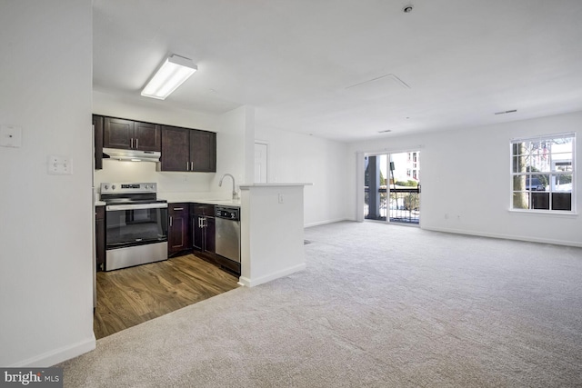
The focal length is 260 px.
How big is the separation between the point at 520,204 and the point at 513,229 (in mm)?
542

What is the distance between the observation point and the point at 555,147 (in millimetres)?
5074

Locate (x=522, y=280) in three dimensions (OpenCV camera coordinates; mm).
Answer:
(2735, 1021, 3061)

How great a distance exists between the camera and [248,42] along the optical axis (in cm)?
245

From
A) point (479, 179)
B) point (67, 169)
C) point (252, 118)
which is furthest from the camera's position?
point (479, 179)

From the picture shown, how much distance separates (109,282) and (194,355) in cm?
201

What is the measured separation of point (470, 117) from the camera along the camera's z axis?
16.8 feet

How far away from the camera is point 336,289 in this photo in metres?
2.79

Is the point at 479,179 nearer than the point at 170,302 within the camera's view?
No

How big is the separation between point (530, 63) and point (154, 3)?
148 inches

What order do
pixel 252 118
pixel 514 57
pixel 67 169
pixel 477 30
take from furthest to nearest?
1. pixel 252 118
2. pixel 514 57
3. pixel 477 30
4. pixel 67 169

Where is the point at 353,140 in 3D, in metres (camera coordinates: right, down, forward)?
(1.87, -1.61, 7.79)

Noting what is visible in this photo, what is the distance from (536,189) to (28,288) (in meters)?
7.62

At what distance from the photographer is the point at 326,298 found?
2572 mm

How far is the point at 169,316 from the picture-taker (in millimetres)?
2234

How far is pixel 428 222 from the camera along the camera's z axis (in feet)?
21.7

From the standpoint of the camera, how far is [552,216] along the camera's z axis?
16.3 ft

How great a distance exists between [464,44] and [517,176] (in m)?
4.45

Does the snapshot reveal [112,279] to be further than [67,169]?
Yes

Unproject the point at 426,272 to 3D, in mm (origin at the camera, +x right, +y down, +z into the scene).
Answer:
(1761, 1013, 3354)

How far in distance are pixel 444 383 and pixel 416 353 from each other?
0.27 meters

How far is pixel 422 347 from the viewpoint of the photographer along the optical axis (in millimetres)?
1787

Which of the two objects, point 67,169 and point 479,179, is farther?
point 479,179
